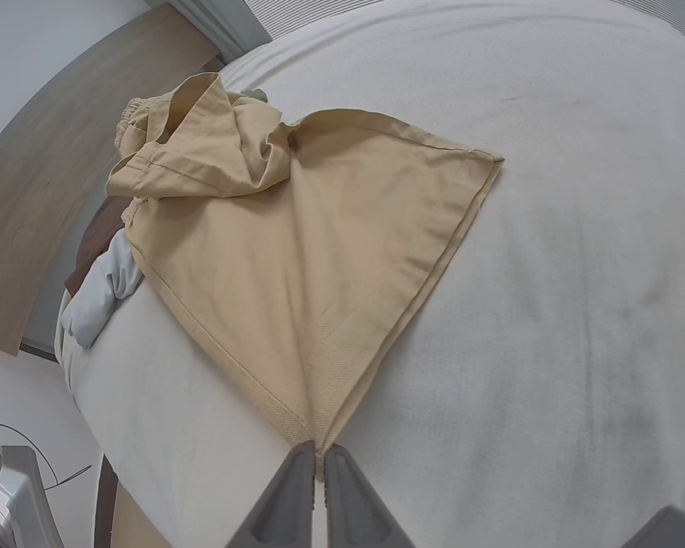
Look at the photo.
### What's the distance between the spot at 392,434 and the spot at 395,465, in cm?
1.6 cm

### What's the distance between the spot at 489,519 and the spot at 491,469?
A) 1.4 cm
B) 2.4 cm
B

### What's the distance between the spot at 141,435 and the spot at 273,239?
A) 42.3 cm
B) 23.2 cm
B

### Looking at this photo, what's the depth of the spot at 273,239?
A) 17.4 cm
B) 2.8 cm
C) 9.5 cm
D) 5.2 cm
A

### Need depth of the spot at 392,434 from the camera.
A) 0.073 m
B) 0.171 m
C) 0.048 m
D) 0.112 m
D

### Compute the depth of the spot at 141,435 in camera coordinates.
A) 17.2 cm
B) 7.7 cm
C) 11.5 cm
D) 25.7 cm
A

